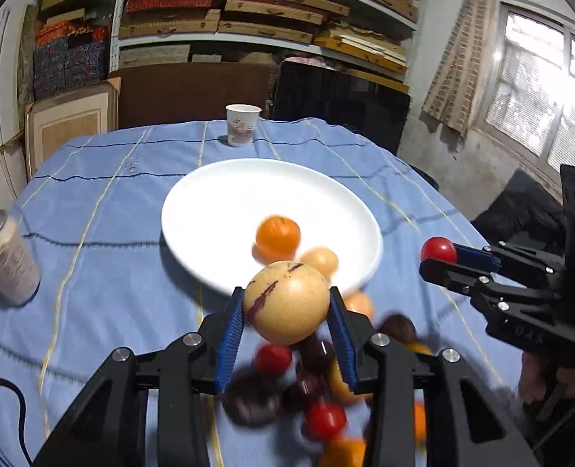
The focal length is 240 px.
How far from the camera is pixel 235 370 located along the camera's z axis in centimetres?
16.7

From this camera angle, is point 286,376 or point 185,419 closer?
point 185,419

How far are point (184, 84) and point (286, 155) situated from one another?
961mm

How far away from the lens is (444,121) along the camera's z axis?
3.898 ft

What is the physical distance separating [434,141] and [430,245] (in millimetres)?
1673

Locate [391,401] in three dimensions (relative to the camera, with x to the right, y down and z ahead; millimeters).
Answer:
(27, 44, 48)

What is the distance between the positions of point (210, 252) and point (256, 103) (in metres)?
1.22

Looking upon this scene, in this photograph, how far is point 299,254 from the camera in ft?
0.89

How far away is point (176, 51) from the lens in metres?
0.91

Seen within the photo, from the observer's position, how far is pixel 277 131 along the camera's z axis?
1.955 ft

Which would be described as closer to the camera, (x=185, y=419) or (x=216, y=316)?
(x=185, y=419)

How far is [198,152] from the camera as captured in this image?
1.453 feet

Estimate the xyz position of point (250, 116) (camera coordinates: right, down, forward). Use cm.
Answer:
(-7.3, -23.5, 44.4)

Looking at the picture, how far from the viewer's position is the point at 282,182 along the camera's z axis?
0.36 metres

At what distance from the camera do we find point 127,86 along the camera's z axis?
2.897 ft

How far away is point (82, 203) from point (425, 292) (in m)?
0.49

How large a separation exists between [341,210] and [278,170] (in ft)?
0.38

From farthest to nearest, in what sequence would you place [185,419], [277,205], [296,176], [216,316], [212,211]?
1. [296,176]
2. [277,205]
3. [212,211]
4. [216,316]
5. [185,419]

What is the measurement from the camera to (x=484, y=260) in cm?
14.1

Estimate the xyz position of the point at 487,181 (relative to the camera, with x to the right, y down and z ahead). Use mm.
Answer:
(1207, -314, 1075)

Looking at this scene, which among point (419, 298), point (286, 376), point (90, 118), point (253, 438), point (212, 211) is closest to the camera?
point (253, 438)

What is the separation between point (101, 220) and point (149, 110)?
42.68 inches

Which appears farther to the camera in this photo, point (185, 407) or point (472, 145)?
point (472, 145)
